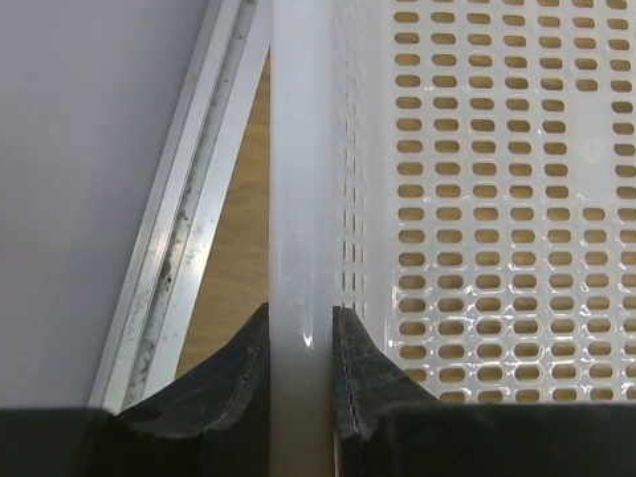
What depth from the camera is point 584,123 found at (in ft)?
0.712

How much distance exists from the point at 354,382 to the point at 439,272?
131 mm

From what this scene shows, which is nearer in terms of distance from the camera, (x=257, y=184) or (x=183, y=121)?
(x=257, y=184)

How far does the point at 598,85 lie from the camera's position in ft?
0.718

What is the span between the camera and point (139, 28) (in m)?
0.243

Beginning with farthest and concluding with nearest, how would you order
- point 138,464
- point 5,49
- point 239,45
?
point 239,45 > point 5,49 > point 138,464

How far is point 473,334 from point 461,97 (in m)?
0.098

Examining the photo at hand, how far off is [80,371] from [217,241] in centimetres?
9.9

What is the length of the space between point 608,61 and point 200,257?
0.203 m

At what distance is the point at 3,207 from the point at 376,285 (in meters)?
0.142

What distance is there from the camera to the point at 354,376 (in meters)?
0.090

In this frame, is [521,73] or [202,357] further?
[202,357]

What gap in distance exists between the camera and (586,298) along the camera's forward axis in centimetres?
21.2

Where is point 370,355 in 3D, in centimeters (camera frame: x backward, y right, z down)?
(-10.1, 1.0, 2.3)

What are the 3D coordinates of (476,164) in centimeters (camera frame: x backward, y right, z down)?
(-21.4, 6.5, -3.0)

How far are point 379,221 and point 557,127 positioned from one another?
0.086 m

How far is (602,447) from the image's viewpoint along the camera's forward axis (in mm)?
31

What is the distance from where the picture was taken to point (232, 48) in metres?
0.273

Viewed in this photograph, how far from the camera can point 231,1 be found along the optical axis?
0.906 feet

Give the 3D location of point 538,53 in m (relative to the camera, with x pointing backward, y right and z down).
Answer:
(-0.219, 0.093, -0.078)

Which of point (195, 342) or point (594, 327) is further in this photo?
point (195, 342)

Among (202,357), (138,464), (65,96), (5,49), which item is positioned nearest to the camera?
(138,464)

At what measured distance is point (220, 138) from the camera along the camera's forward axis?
26.3cm
